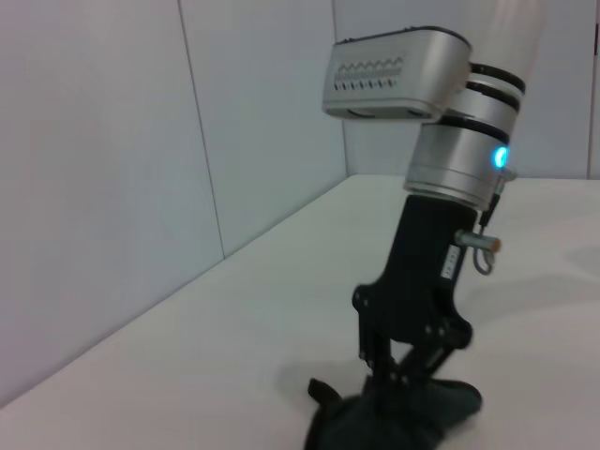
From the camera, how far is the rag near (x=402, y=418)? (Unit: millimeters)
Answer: 356 millimeters
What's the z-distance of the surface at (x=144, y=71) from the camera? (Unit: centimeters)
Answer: 58.9 centimeters
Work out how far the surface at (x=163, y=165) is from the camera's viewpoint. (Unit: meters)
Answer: 0.625 meters
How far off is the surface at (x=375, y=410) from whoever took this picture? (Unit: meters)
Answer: 0.357 meters
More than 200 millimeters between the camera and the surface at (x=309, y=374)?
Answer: Yes
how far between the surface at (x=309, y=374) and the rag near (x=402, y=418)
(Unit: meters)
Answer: 0.139 meters
